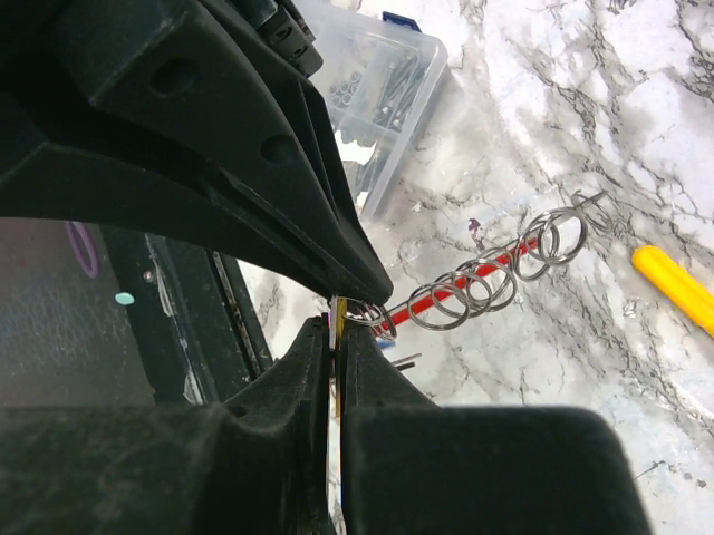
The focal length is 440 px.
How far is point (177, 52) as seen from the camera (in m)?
0.064

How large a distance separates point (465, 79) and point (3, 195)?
31.5 cm

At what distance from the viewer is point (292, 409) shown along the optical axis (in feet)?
0.239

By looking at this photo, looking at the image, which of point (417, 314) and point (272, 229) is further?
point (417, 314)

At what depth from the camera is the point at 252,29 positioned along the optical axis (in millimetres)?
103

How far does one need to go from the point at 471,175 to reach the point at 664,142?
4.78 inches

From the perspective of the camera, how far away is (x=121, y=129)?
0.266 ft

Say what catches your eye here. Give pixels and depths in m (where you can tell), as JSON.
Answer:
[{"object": "rings", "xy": [480, 284]}, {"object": "red band", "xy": [441, 295]}, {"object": "thin yellow-tagged key", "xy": [336, 315], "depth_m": 0.133}]

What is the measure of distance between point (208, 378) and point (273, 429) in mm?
417

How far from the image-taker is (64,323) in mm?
512

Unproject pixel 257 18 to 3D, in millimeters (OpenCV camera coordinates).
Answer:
(-25, -61, 105)

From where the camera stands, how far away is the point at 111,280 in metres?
0.477

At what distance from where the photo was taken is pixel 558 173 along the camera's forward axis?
298mm

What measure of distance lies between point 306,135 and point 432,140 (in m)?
0.220

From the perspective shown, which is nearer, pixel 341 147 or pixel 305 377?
pixel 305 377

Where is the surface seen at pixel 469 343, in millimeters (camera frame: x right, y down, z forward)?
(80, 54, 322)

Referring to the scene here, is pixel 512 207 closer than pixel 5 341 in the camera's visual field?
Yes

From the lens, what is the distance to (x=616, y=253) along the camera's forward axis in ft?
0.932
